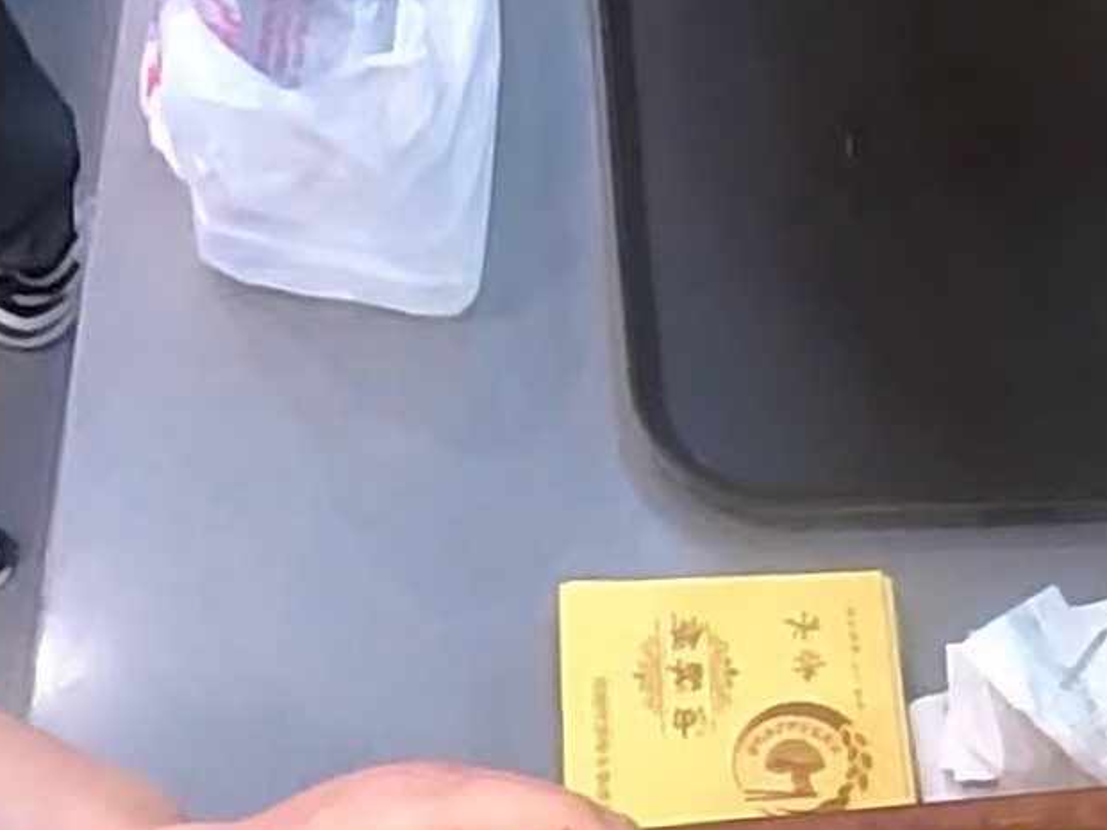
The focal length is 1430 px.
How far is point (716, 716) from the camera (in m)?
0.572
